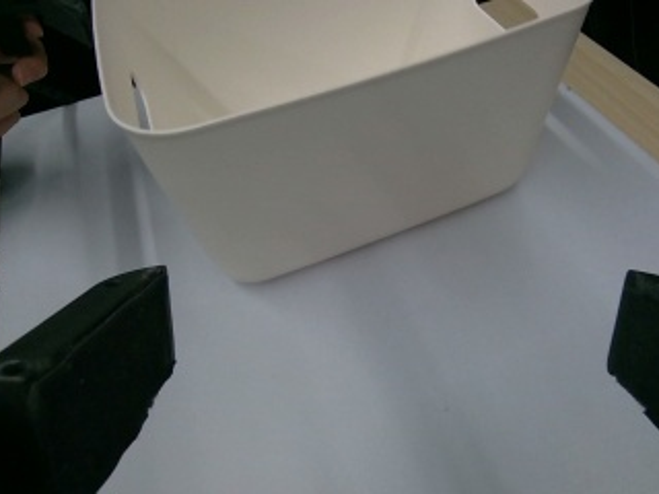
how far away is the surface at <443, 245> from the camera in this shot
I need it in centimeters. 31.7 centimeters
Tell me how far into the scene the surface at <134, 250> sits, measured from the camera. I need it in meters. 0.345 meters
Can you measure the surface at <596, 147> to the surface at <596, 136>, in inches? 0.5 inches
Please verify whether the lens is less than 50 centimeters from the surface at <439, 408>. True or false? True
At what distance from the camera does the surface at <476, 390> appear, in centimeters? 25.8 centimeters
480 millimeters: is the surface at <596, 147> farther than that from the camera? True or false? False
